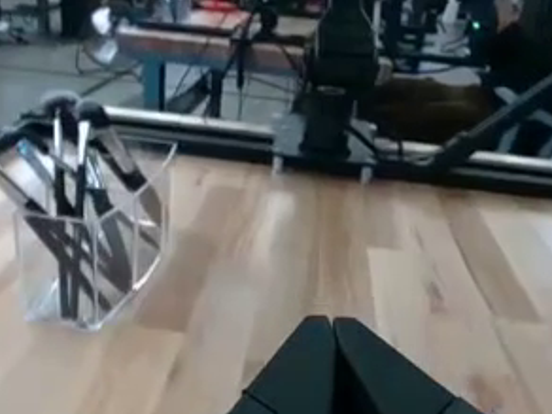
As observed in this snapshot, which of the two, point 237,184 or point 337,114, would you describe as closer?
point 237,184

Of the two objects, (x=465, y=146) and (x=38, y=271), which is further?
(x=465, y=146)

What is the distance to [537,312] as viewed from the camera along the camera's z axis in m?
0.479

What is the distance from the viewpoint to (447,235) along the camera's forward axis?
0.601 meters

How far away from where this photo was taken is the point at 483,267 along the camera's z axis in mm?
546

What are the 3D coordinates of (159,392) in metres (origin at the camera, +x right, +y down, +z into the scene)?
(-0.067, 0.107, 0.349)

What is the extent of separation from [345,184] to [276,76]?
3.339ft

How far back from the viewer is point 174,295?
450 millimetres

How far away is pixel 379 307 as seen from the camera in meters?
0.465

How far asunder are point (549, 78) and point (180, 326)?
1.712 feet

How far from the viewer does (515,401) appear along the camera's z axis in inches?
14.58

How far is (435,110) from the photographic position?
2109 millimetres

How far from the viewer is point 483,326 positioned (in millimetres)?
452

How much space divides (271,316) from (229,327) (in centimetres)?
3.4

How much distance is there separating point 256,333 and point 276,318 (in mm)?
24

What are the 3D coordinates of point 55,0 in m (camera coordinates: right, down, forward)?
(-1.688, -1.573, 4.797)

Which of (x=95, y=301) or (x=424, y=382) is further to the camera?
(x=95, y=301)
